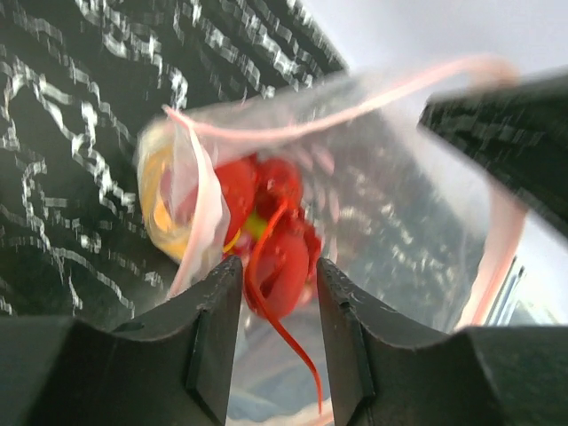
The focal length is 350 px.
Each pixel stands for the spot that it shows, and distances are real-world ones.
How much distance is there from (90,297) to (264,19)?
1.369ft

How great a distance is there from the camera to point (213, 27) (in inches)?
17.42

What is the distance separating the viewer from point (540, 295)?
672mm

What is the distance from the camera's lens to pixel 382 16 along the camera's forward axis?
0.512 metres

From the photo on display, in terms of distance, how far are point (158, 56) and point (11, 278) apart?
27.7 centimetres

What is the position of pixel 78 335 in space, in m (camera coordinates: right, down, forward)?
(-0.022, 0.012, 0.036)

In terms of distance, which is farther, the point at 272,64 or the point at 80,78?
the point at 272,64

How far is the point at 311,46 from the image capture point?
51.5 cm

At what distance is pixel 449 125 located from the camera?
0.420 ft

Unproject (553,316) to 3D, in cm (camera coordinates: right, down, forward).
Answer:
(53.3, 19.9, 68.0)

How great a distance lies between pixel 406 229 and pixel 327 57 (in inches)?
11.46

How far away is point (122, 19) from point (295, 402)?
473mm

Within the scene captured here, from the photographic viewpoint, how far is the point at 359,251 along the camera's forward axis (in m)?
0.486

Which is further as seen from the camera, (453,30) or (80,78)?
(453,30)

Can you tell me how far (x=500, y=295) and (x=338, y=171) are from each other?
1.277ft

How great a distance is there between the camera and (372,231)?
0.503 metres

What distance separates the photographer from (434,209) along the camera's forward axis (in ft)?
1.893

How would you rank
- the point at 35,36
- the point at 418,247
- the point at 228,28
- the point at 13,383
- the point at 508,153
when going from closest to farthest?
the point at 13,383 < the point at 508,153 < the point at 35,36 < the point at 228,28 < the point at 418,247

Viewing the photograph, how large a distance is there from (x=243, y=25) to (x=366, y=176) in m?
0.272

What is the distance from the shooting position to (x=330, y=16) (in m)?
0.547

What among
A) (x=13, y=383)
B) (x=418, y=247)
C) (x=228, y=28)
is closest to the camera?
(x=13, y=383)

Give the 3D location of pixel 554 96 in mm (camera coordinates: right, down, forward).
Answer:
(83, -37, 106)

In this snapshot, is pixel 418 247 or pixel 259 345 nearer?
pixel 259 345
